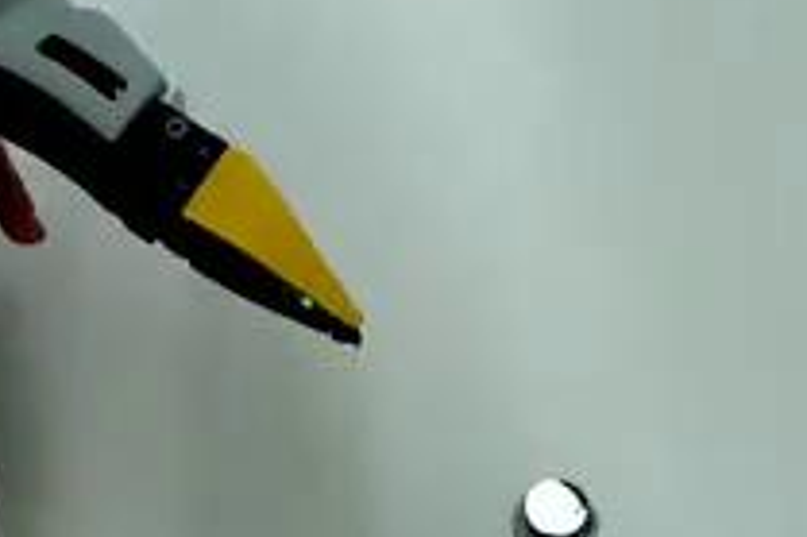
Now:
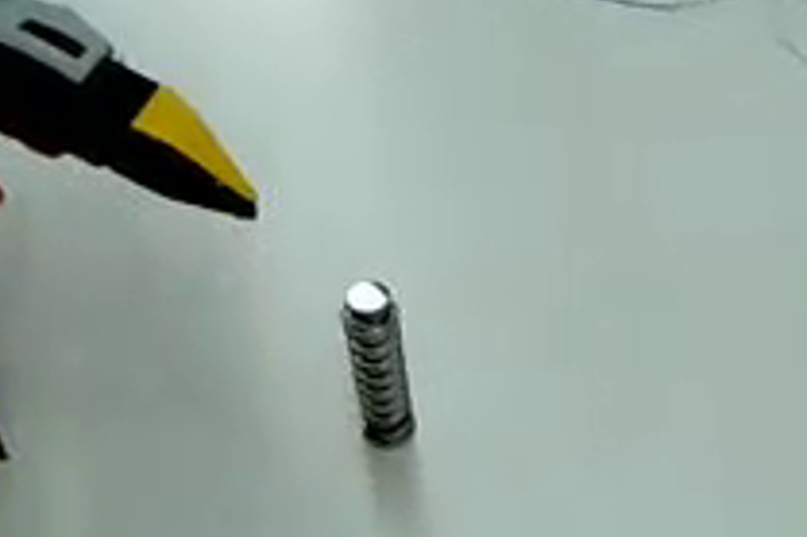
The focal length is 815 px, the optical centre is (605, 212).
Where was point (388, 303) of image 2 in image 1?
[574, 525]
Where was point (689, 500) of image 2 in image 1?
out of view
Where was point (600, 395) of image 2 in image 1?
out of view
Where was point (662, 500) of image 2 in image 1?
out of view
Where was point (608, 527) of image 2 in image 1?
out of view
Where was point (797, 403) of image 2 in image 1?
out of view
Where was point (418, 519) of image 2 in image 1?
out of view
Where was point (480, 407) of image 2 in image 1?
out of view
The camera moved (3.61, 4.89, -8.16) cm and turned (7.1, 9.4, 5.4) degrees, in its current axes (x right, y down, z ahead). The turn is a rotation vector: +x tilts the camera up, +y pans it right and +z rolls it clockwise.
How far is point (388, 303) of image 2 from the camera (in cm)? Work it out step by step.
Match in image 1: (574, 525)
Lens distortion: too large to triangulate
Depth ≈ 20.8 cm
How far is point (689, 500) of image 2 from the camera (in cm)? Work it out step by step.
Match in image 1: out of view, so can't triangulate
Depth ≈ 23.4 cm
